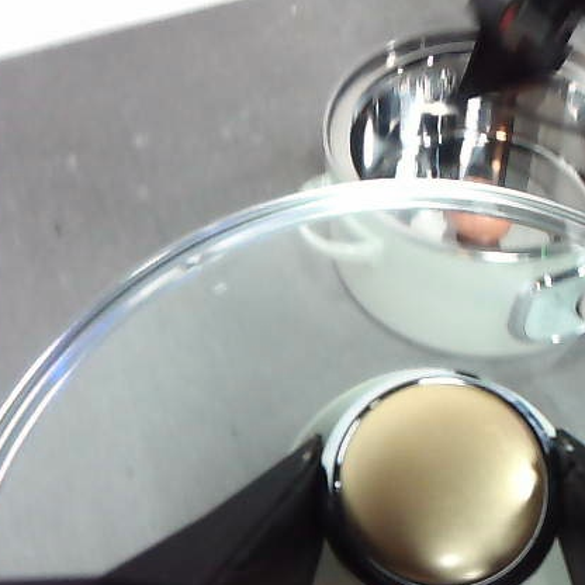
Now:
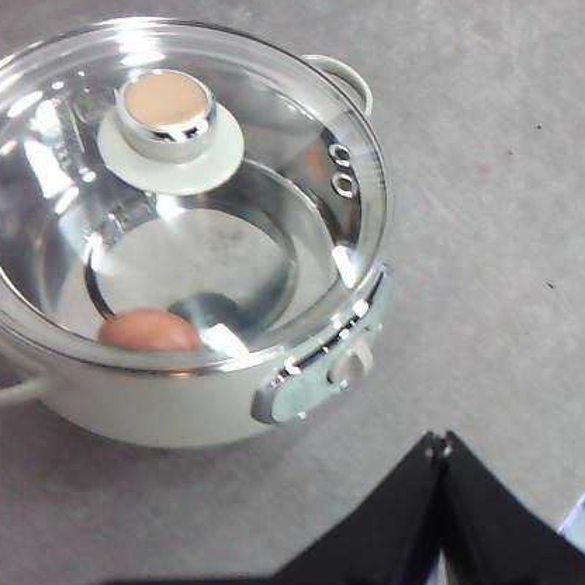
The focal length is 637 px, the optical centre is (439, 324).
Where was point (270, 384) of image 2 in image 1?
[529, 290]
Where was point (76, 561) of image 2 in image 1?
hidden
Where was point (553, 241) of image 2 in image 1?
out of view
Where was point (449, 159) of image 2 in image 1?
out of view
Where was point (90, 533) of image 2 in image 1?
hidden
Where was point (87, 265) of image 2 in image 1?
hidden
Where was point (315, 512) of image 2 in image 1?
hidden
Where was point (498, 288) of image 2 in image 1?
out of view
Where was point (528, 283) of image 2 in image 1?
out of view
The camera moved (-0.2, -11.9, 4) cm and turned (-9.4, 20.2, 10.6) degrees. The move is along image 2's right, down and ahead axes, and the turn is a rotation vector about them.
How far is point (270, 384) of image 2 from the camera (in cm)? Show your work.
Match in image 1: (529, 290)
Lens distortion: small
Without the rotation = (529, 290) rotated by (9.4, -20.2, -10.6) degrees = (284, 186)
Parallax in y = 186 - 384 = -198 px
Pixels from centre = 186 - 324 = -138 px
Depth = (focal length * move down - pixels from centre * move ahead) / parallax = (637 * (-11.9) - (-138) * 4) / (-198) = (-7580.3 - (-552)) / (-198) = -7028.3 / (-198) = 35.5 cm
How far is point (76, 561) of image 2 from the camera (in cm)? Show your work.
Match in image 1: hidden, so can't triangulate
Depth by eye ≈ 38.8 cm
